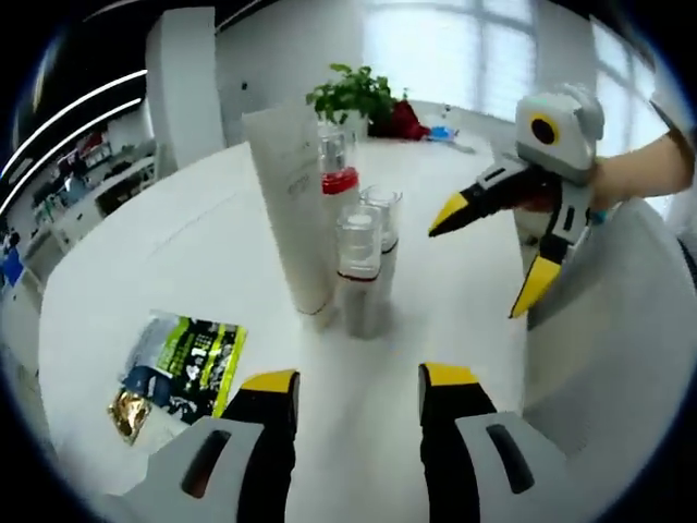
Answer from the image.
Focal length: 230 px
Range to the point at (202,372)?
0.168 meters.
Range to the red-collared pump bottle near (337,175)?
0.170 meters.
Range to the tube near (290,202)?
0.126 meters.
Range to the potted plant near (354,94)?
0.718 meters.
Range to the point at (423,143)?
0.880 meters.
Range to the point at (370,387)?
0.174 meters.
